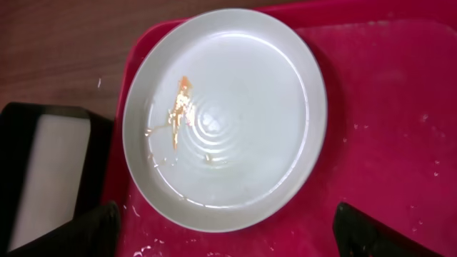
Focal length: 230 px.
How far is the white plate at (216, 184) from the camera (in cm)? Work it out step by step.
Real size ≈ 18.5 cm
Opposite edges: (178, 224), (271, 17)
Size in the image = √((271 − 178)² + (224 − 17)²) = 227 px
Distance = focal length × real size ÷ size in the image = 230 × 18.5 ÷ 227 = 18.7 cm
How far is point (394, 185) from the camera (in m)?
0.149
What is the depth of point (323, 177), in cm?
16.7
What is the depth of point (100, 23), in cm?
31.5
